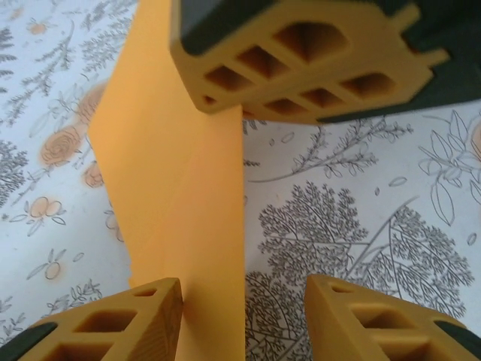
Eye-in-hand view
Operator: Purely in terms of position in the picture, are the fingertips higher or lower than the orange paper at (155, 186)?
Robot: Lower.
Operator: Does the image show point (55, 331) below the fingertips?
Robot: Yep.
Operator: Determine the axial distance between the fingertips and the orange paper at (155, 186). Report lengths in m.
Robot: 0.048 metres.
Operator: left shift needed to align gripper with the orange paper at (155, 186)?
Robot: Yep.
